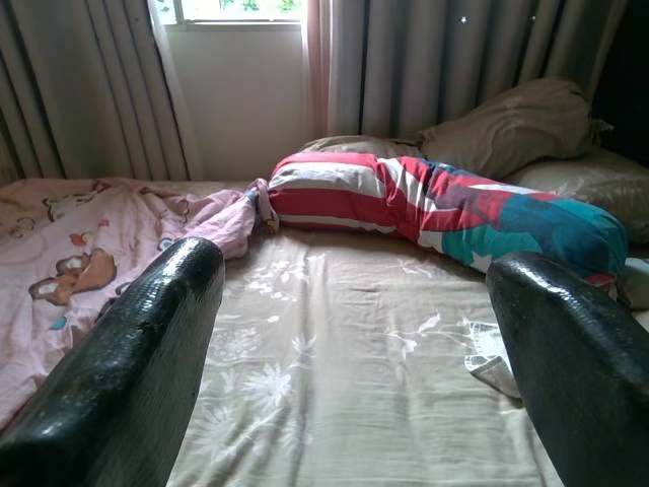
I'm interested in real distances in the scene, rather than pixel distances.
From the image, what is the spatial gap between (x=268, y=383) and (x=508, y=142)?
84.7 cm

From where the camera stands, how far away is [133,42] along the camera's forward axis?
121.9cm

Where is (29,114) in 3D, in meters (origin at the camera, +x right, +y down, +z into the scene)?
(-0.943, -0.410, 1.292)

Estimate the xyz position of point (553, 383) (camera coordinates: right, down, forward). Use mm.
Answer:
(42, 26, 76)

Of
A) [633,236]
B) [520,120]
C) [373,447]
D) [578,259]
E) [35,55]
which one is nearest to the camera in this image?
[373,447]

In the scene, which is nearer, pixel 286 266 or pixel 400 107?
pixel 286 266

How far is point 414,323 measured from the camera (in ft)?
2.513

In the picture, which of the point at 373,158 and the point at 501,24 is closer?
the point at 373,158

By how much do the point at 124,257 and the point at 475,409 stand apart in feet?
2.584

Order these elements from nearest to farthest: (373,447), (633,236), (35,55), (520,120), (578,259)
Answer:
(373,447) → (578,259) → (633,236) → (520,120) → (35,55)

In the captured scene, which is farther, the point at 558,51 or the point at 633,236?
the point at 558,51

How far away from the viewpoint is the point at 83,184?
4.154ft

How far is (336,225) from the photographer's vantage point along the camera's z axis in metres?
1.046

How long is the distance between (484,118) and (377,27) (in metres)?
0.422

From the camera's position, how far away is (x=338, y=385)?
639 mm

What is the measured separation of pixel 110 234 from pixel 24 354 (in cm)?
47.2

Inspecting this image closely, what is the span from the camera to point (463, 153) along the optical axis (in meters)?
1.120

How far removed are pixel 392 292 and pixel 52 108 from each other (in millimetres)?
1225

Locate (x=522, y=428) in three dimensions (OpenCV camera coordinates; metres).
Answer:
(0.277, 0.262, 0.571)

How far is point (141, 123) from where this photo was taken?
4.427 ft

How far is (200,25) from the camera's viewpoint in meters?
1.253

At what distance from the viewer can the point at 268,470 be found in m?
0.512

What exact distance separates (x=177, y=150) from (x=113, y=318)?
57.62 inches
